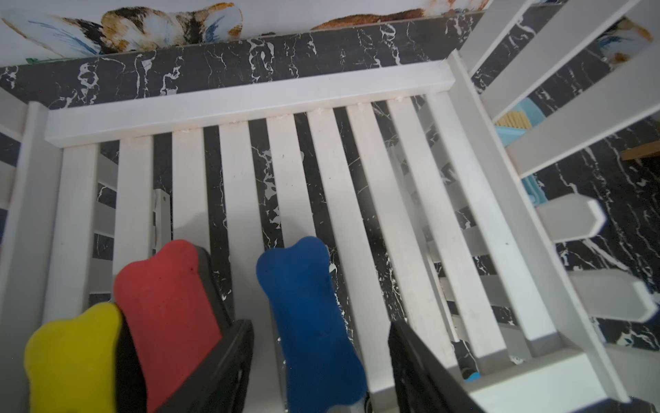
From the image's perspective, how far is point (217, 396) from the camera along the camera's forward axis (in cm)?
6.3

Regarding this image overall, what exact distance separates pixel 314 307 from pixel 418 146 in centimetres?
12.1

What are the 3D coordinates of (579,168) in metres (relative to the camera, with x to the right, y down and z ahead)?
(0.364, -0.043, 0.327)

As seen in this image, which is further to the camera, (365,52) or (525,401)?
(365,52)

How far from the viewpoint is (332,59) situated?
0.354 meters

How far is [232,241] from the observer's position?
0.428 feet

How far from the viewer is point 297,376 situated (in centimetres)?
9.8

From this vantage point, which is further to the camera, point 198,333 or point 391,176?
point 391,176

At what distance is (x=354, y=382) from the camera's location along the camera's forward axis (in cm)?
10.0

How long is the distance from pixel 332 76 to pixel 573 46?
0.127 meters

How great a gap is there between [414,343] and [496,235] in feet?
0.341

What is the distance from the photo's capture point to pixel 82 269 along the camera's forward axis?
12.2cm

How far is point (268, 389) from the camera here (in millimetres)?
111

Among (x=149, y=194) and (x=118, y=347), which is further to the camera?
(x=149, y=194)

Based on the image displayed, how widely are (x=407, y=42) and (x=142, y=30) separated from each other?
40.3 cm

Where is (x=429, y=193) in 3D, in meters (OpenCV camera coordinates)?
(0.070, -0.005, 0.150)

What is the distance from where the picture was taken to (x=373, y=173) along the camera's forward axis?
0.151 m

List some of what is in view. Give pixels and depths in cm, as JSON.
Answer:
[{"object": "red eraser", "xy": [167, 308], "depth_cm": 10.3}, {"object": "shelf", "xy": [246, 97], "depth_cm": 15.2}]
